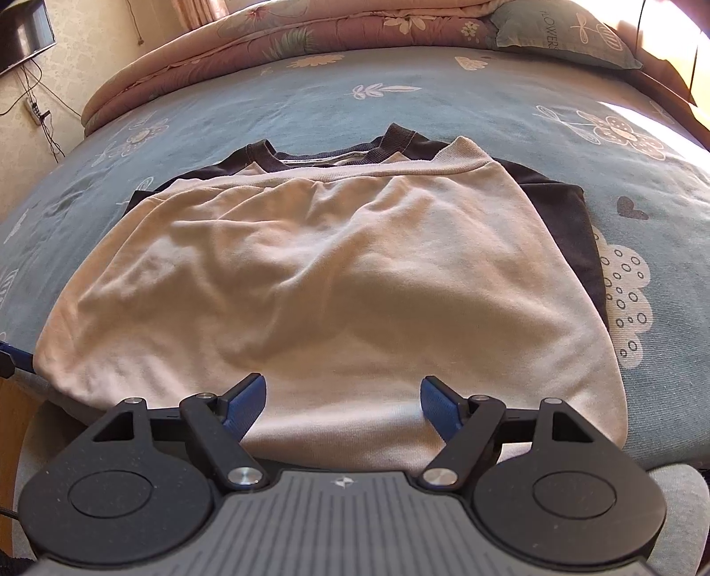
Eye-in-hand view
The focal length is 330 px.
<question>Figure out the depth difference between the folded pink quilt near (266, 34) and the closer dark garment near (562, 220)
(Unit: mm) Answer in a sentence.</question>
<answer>My estimate is 535 mm.</answer>
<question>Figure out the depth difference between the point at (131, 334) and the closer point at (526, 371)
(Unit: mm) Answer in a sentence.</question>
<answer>My estimate is 70 mm.</answer>
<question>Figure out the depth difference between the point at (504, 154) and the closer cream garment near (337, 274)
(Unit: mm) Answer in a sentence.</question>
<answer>My estimate is 95 mm.</answer>
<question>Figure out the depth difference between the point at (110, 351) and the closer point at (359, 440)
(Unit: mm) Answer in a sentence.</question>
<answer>My estimate is 67 mm.</answer>
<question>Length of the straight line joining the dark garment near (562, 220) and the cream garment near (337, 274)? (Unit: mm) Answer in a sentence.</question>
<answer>It comes to 184 mm.</answer>
